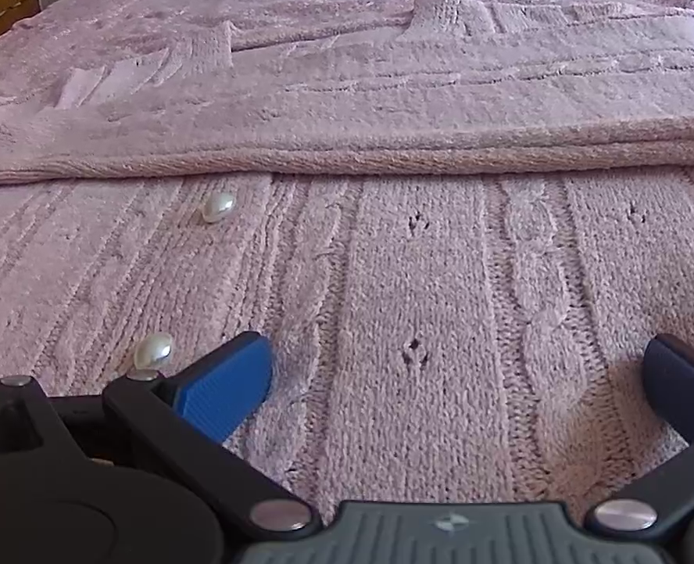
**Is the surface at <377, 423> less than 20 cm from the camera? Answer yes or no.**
Yes

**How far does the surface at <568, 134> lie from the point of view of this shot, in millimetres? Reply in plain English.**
Measured from the camera, the surface at <568, 134> is 193 mm away.

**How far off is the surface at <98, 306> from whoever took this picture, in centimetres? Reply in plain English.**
Seen from the camera, the surface at <98, 306> lies at a depth of 19.0 cm.

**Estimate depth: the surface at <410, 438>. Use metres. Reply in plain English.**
The surface at <410, 438> sits 0.138 m from the camera.

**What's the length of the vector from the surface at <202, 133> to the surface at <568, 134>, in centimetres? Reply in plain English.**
The surface at <202, 133> and the surface at <568, 134> sit about 15.5 cm from each other.

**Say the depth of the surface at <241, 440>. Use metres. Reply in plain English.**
The distance from the camera to the surface at <241, 440> is 0.145 m.

